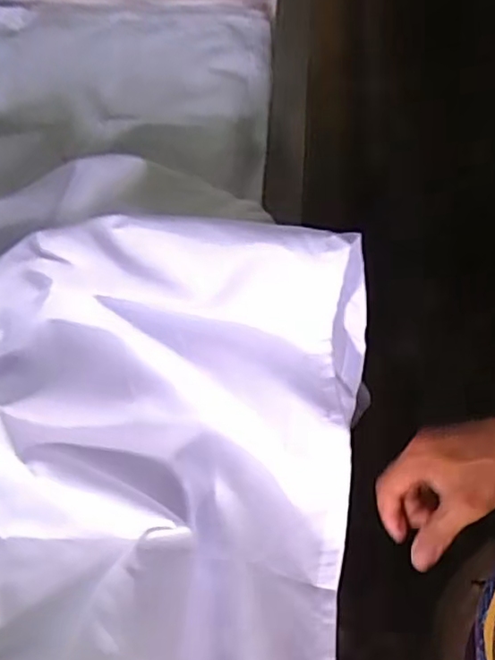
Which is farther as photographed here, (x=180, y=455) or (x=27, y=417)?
(x=180, y=455)

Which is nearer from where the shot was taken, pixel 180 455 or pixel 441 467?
pixel 441 467

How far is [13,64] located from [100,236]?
432 millimetres

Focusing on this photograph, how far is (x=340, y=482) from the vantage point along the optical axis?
1.627 feet

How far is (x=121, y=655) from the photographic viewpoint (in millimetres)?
384

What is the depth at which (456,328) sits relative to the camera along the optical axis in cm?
187.2

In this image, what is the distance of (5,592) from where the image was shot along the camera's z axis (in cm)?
45.5

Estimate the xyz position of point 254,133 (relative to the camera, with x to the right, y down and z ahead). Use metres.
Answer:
(0.013, -0.193, 0.763)

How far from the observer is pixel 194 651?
0.409 metres

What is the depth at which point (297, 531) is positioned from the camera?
502 mm

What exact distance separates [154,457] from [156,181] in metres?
0.291

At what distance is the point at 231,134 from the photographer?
76.0 centimetres

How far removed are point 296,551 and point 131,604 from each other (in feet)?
0.484

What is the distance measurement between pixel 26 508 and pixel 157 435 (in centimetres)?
11.5

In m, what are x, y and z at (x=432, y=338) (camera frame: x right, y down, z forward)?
(0.539, 0.039, 1.863)

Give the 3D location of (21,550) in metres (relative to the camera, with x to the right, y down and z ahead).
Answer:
(-0.171, 0.169, 0.473)

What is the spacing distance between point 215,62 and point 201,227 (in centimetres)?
39.2

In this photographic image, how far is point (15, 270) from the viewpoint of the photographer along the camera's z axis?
0.486 m

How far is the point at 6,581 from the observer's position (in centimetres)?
45.8

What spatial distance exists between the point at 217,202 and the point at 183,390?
231mm
